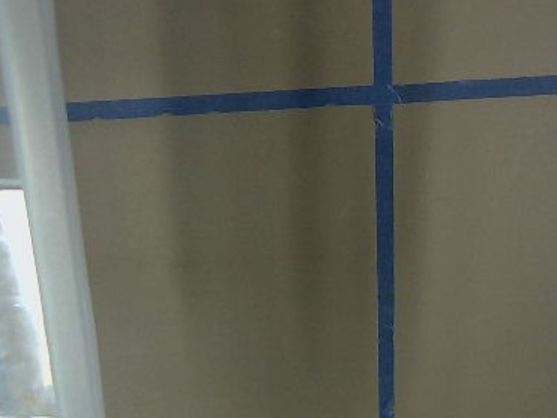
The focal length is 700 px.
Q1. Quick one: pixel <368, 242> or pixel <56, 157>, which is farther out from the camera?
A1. pixel <368, 242>

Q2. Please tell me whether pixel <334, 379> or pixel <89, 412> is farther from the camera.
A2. Pixel <334, 379> is more distant.

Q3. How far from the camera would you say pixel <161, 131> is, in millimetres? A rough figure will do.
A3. Depth: 380 millimetres.

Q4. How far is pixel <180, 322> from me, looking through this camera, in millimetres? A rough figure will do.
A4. Roughly 421 millimetres.

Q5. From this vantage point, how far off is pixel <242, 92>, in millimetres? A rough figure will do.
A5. It's roughly 372 millimetres from the lens.

